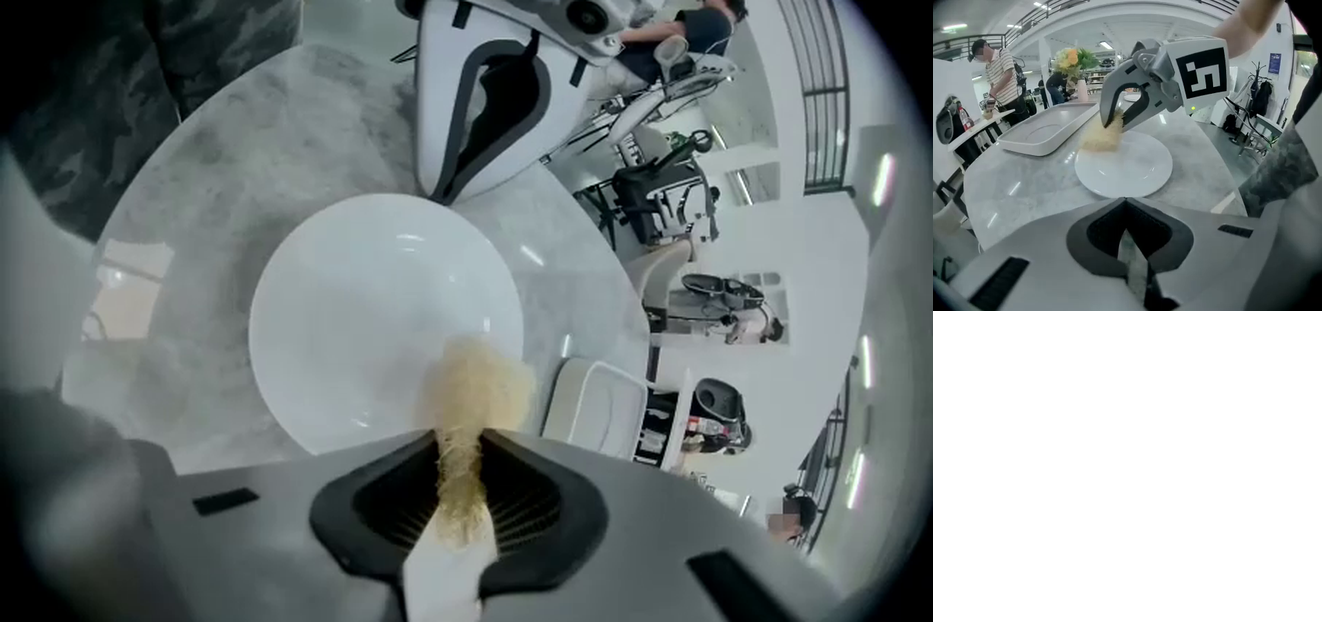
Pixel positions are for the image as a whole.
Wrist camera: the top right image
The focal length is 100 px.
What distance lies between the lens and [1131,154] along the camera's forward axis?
180 mm

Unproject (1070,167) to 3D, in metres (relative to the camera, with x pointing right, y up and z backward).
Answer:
(-0.093, -0.021, -0.157)

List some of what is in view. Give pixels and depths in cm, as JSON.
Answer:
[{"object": "plate", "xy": [1129, 167], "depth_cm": 15.8}]

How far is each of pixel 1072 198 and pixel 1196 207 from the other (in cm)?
15.5

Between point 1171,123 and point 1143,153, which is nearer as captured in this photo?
point 1143,153

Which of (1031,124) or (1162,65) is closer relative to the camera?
(1162,65)

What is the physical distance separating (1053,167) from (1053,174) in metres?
0.017

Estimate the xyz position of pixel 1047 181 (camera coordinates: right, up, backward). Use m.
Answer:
(-0.119, -0.041, -0.132)

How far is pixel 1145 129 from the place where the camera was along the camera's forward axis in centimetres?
26.6

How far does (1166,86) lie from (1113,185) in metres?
0.148

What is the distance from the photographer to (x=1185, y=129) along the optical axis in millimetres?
270

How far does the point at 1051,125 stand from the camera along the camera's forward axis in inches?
10.22

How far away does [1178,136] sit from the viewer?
0.240 m

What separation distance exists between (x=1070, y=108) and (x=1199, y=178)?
505mm

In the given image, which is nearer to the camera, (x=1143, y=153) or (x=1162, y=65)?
(x=1162, y=65)

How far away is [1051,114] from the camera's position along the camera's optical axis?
348 millimetres

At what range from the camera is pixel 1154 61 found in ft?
0.279

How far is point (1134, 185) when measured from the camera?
0.132 m
